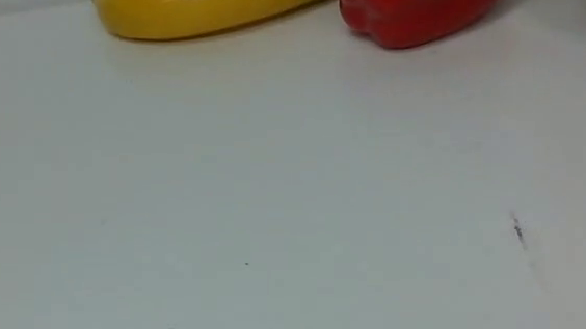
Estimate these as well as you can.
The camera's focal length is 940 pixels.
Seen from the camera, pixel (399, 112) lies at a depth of 41.4 cm.
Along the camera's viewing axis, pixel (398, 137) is 40.0 cm out.
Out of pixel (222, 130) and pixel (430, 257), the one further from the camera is pixel (222, 130).
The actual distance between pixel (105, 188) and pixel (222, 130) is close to 6.1 cm.
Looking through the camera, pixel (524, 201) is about 36.0 cm away.
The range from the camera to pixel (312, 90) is 43.5 cm.
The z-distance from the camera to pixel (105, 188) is 38.6 cm.
